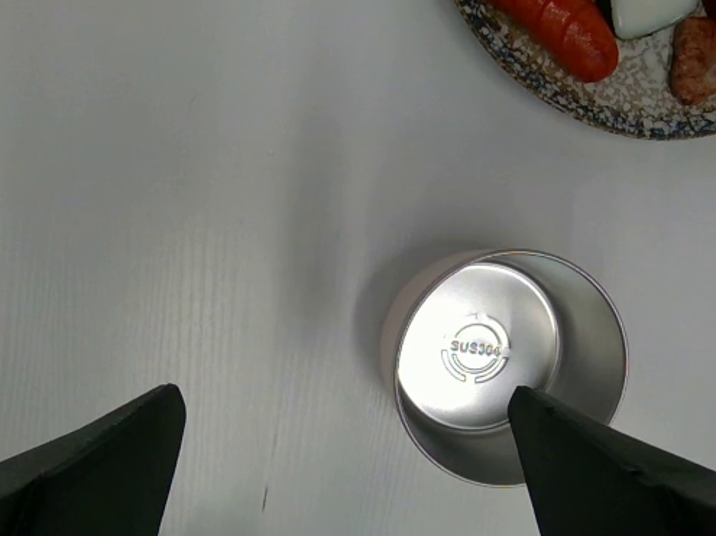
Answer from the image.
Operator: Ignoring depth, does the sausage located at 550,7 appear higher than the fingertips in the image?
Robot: Yes
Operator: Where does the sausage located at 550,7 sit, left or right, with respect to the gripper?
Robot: Right
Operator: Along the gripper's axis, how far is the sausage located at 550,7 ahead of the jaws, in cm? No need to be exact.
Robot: 21 cm
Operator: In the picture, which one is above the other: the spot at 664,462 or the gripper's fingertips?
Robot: The gripper's fingertips
